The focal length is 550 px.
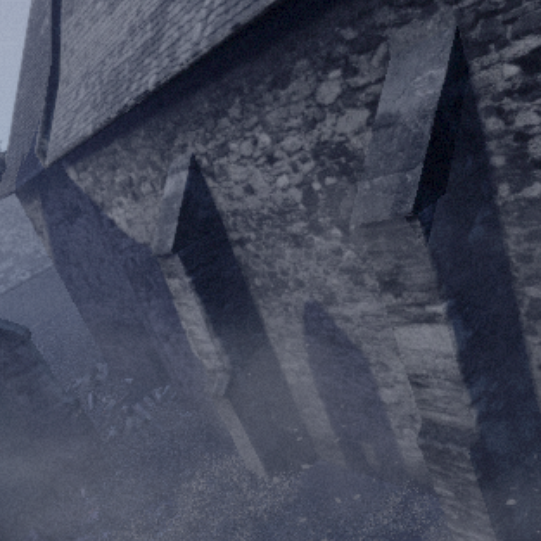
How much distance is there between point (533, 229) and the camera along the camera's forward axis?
18.7ft

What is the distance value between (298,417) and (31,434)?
19.7 feet

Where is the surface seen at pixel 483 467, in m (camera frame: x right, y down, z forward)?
(2.15, 2.05, 5.81)

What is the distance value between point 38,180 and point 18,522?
9334 millimetres

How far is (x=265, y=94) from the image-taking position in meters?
7.26

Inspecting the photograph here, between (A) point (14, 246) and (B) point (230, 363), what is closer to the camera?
(B) point (230, 363)

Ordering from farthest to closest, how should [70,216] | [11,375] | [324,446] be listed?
[70,216]
[11,375]
[324,446]

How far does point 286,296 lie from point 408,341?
10.4 ft

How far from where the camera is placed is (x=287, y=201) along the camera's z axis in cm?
780

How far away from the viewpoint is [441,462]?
6.02m

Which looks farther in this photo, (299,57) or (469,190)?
(299,57)

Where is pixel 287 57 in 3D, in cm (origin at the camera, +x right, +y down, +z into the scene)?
(12, -229, 681)

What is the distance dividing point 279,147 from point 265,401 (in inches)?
170

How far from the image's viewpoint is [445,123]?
5326 millimetres

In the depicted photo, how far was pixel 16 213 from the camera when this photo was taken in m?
39.1

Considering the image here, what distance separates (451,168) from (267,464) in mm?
6136

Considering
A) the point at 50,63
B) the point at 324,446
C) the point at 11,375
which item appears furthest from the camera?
the point at 50,63

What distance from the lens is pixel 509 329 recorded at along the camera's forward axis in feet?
19.9

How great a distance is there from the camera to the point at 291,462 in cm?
985

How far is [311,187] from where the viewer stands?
739 centimetres

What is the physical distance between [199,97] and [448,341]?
4.82 m

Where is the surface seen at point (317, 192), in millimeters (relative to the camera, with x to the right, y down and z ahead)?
(521, -902, 7370)

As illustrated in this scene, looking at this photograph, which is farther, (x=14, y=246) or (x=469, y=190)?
(x=14, y=246)
